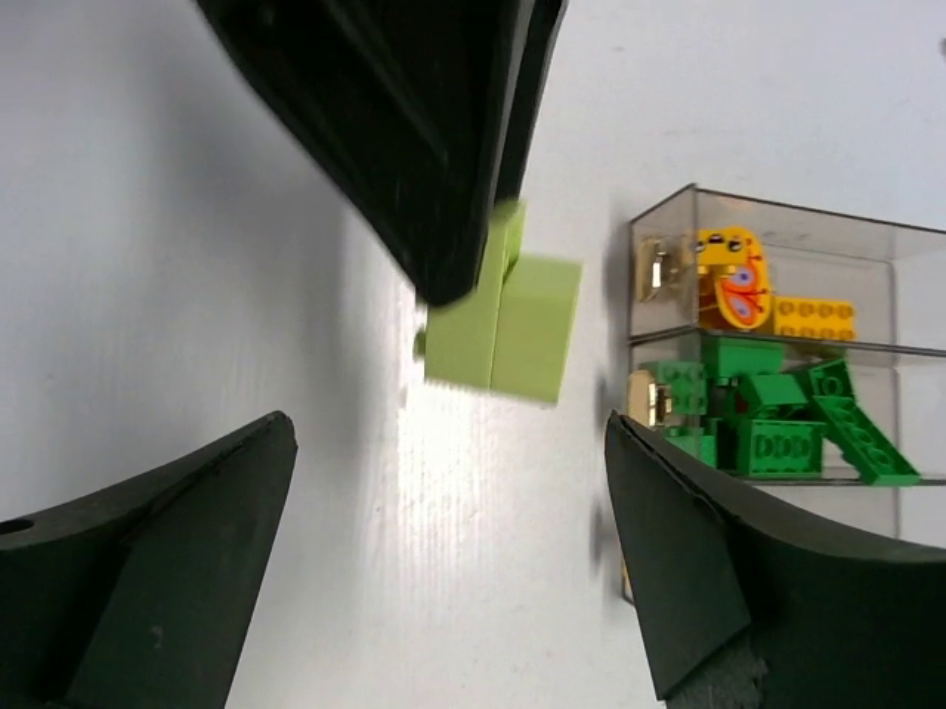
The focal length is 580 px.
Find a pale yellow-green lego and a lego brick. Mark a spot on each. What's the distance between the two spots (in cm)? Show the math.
Pale yellow-green lego: at (497, 340), depth ≈ 15.3 cm
Lego brick: at (865, 446), depth ≈ 33.6 cm
Offset in the image plane ≈ 23.0 cm
Depth offset = 33.6 - 15.3 = 18.3 cm
Total distance = sqrt(offset in the image plane^2 + depth offset^2) = sqrt(23.0^2 + 18.3^2) = 29.4 cm
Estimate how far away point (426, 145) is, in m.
0.126
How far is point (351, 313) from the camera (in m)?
0.319
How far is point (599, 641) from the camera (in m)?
0.345
